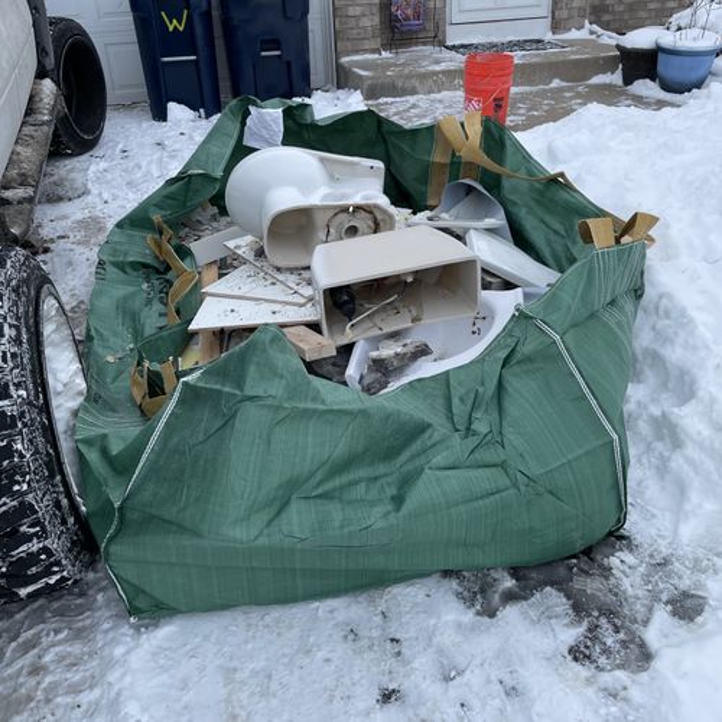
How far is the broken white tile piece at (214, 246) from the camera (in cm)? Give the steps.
Edges: (192, 253), (246, 232)
True size ≈ 25.5 cm
Size in the image = sqrt((246 - 192)^2 + (253 - 232)^2) = 58 px
Focal length ≈ 720 px
Depth = focal length * true size / size in the image = 720 * 25.5 / 58 = 316.6 cm
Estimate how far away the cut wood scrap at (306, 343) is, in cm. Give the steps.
Edges: (282, 328), (336, 354)
True size ≈ 18.8 cm
Size in the image = sqrt((336 - 282)^2 + (354 - 328)^2) = 60 px
Depth = focal length * true size / size in the image = 720 * 18.8 / 60 = 225.6 cm
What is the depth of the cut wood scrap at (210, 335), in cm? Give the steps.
Edges: (208, 263), (210, 361)
True size ≈ 33.7 cm
Size in the image = sqrt((210 - 208)^2 + (361 - 263)^2) = 98 px
Depth = focal length * true size / size in the image = 720 * 33.7 / 98 = 247.6 cm
